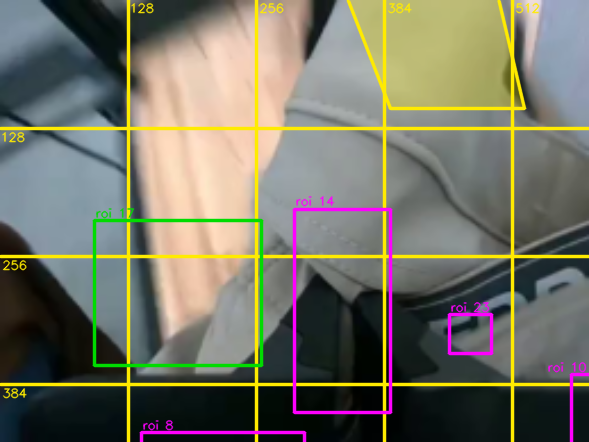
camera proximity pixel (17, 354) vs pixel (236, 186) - pixel (236, 186)
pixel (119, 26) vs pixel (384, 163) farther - pixel (119, 26)
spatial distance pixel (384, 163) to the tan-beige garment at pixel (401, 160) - 5 mm
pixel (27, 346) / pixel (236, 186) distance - 499 mm
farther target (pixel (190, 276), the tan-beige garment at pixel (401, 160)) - pixel (190, 276)
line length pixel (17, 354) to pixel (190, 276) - 452 mm
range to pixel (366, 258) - 96 mm
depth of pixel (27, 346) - 616 mm
